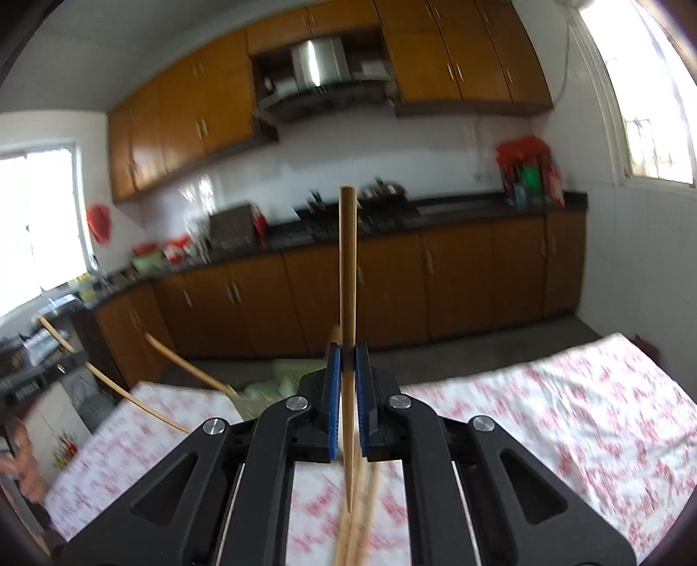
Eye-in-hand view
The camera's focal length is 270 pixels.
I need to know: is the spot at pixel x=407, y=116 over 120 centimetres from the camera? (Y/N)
Y
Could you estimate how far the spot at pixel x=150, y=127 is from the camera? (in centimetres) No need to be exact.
136 centimetres
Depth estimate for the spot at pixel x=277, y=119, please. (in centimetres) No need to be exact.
149 centimetres
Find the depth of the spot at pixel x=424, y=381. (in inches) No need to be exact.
49 inches
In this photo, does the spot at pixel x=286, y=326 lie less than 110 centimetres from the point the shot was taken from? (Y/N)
N
